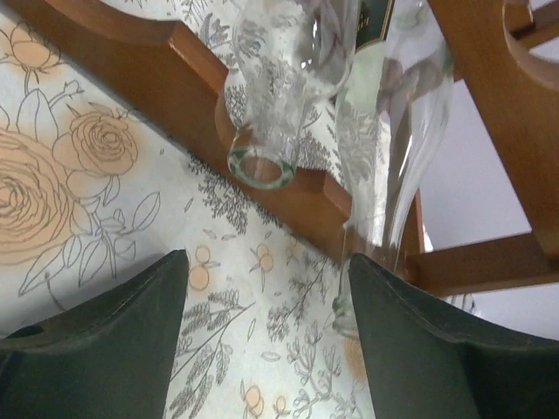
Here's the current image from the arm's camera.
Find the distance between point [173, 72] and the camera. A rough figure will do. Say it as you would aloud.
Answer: Five inches.
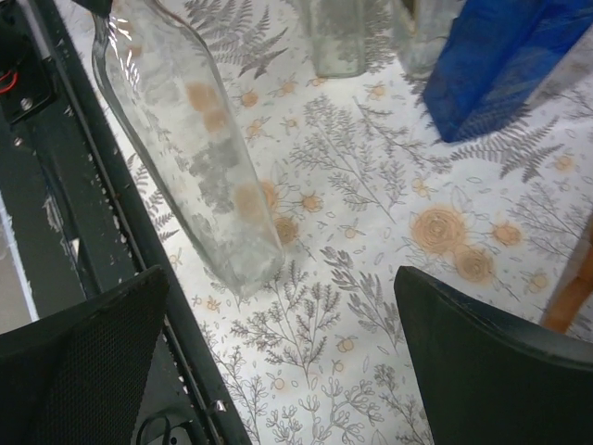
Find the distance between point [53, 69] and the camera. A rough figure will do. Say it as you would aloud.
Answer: Twenty inches.
